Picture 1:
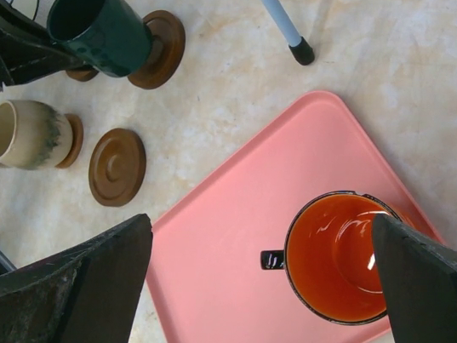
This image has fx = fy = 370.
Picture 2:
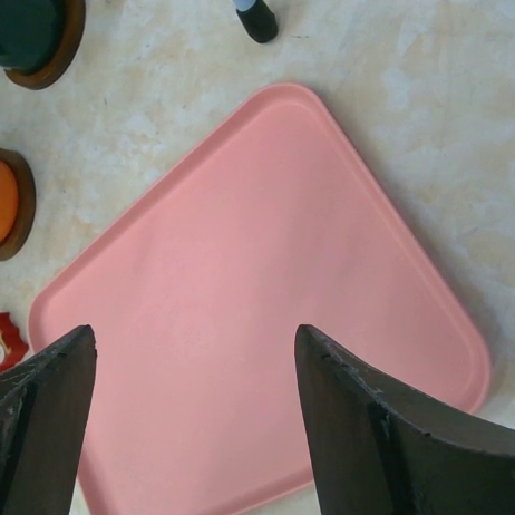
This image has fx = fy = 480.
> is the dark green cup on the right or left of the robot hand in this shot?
Left.
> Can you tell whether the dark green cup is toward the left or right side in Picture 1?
Left.
